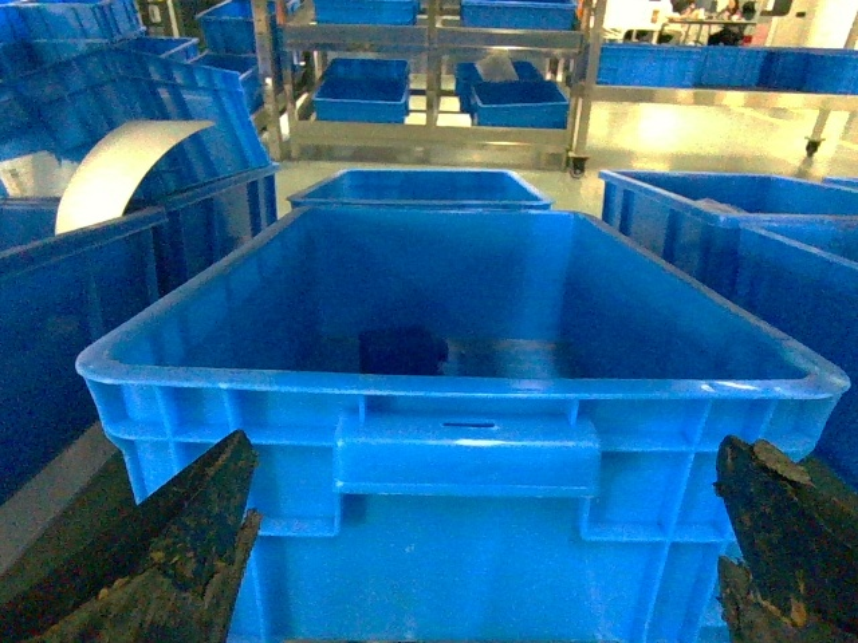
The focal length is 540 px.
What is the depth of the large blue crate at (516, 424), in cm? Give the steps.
True size ≈ 29.5 cm
Edge pixels: (102, 424), (823, 424)
Apparent size = 823 - 102 = 721 px
Distance = focal length × true size / apparent size = 540 × 29.5 / 721 = 22.1 cm
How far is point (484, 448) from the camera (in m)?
0.203
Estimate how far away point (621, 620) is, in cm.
26.5
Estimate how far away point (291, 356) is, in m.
0.509
